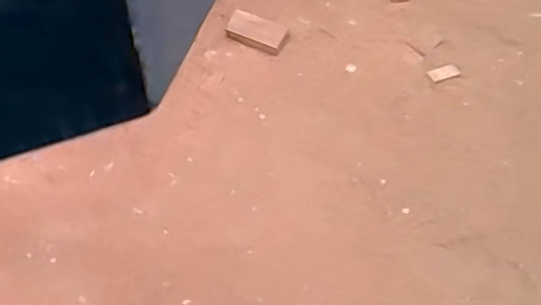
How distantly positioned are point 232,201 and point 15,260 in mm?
366

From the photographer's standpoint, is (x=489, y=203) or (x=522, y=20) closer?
(x=489, y=203)

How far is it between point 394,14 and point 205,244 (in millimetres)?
617

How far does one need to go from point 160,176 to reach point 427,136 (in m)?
0.48

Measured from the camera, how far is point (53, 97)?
87mm

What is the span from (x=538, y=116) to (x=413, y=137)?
0.741ft

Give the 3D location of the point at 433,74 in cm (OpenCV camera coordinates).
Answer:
(31.1, -14.9, 108.6)

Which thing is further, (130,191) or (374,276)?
(130,191)

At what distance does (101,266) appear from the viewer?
92.0cm

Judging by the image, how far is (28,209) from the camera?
977 mm

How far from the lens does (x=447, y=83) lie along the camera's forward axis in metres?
1.07

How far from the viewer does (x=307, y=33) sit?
46.69 inches

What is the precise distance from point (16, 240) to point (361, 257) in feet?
1.86

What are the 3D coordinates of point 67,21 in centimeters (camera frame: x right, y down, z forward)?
(-2.8, -1.8, 7.7)

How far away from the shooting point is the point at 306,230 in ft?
3.04

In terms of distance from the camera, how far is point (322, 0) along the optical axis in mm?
1231

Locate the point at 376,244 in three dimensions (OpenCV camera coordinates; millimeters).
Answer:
(169, 147, 905)

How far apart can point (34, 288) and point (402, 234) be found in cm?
59.0

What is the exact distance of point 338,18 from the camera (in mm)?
1198

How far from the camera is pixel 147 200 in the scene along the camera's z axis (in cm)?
99.4

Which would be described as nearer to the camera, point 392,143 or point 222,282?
point 222,282

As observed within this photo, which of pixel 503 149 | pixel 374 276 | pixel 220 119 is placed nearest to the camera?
pixel 374 276

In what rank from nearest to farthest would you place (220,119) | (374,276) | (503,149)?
(374,276) → (503,149) → (220,119)
